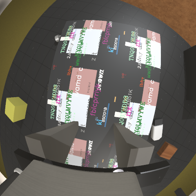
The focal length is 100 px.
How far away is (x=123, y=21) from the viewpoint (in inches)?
6.28

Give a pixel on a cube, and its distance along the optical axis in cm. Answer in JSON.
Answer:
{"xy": [15, 108], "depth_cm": 15.3}

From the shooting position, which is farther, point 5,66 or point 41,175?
point 5,66

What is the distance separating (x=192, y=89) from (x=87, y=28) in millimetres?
237

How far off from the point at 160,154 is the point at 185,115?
110mm

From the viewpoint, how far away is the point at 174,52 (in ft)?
0.500

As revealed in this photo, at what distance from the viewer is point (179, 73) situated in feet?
0.507

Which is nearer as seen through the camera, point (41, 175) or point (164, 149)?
point (41, 175)

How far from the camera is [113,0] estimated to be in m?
0.156

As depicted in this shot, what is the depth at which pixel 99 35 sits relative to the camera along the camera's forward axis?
0.112 m

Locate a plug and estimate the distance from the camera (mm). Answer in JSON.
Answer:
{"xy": [156, 129], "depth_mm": 153}

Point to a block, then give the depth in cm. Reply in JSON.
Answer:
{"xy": [167, 150], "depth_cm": 14.9}

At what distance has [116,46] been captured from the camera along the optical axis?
0.364ft

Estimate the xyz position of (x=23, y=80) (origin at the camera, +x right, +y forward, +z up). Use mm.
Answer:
(-193, 189, 44)

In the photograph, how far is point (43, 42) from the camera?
0.178 meters

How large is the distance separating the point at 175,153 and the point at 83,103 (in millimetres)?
272

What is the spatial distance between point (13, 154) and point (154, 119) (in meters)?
0.474

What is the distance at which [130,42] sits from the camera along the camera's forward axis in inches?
4.28

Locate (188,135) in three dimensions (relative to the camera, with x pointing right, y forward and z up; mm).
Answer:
(243, 159, -104)

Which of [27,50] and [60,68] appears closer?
[60,68]

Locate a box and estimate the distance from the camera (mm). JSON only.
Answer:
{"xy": [103, 86], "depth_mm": 115}
